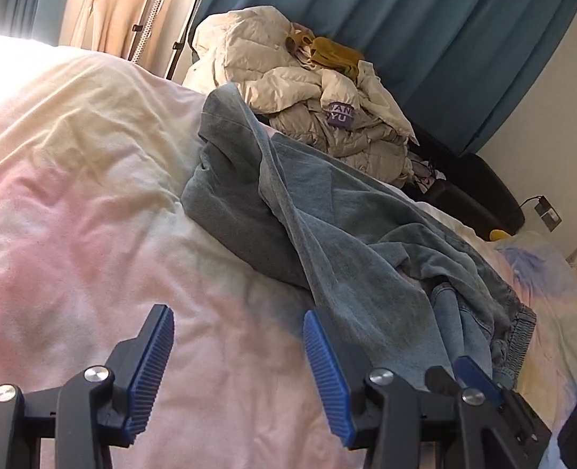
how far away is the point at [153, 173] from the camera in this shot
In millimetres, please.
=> 335 millimetres
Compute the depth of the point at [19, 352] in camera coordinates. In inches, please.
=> 5.9 inches
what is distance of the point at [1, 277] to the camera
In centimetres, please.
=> 16.4 centimetres
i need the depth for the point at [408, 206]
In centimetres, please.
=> 54.2 centimetres
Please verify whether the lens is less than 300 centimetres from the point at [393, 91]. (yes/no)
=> yes
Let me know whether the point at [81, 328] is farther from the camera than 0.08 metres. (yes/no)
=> yes
